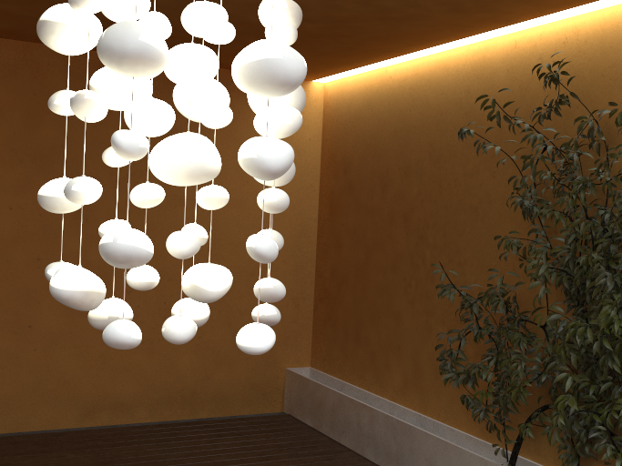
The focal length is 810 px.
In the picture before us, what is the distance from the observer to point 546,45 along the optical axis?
4.76m

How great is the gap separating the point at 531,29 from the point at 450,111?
35.2 inches

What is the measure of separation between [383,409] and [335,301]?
1164 millimetres

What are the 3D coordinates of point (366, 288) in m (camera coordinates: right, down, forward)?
(0.45, 0.46, 6.55)

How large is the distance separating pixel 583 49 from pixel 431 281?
1.97 m

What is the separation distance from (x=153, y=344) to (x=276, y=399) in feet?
4.13

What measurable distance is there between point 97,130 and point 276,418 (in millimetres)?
2849

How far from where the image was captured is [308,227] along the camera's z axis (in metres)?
7.34

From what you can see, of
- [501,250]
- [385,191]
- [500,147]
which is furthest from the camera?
[385,191]

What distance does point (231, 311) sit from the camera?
704cm

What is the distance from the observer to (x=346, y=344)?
6811 mm

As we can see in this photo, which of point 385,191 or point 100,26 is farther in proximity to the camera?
point 385,191

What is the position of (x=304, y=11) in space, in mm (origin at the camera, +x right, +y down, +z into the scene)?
(-37, -1317, 4819)

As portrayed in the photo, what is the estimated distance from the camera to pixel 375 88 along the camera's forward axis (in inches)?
257

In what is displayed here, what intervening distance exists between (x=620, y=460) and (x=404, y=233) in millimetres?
2673

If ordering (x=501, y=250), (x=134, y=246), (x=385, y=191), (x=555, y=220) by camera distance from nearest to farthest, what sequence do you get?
(x=134, y=246) → (x=555, y=220) → (x=501, y=250) → (x=385, y=191)

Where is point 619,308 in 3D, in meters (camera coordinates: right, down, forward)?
(1.51, 0.37, 3.90)

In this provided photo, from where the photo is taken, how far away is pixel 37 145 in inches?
247

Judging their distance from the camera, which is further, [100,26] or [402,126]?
[402,126]

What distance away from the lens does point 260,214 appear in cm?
712

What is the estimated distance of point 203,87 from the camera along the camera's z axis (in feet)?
6.93

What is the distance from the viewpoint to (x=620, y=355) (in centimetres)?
370

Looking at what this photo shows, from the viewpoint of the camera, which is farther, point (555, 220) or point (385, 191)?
point (385, 191)
